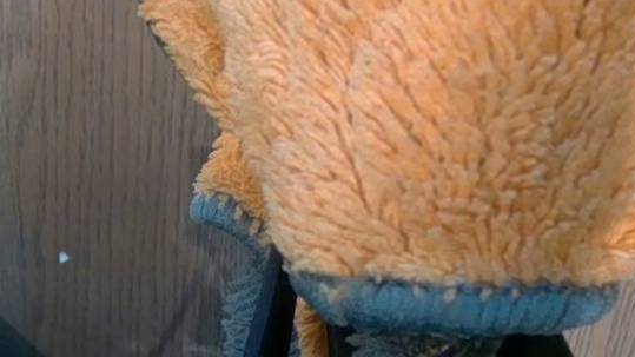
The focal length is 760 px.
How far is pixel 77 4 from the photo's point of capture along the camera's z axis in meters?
0.425

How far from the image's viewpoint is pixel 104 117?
451 mm

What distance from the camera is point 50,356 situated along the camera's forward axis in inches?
20.76

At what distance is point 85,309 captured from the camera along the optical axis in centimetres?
50.8

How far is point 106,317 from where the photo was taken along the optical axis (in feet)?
1.669

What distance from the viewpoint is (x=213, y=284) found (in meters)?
0.493

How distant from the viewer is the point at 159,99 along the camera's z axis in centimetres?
44.3

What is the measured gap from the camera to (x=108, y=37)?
1.414ft
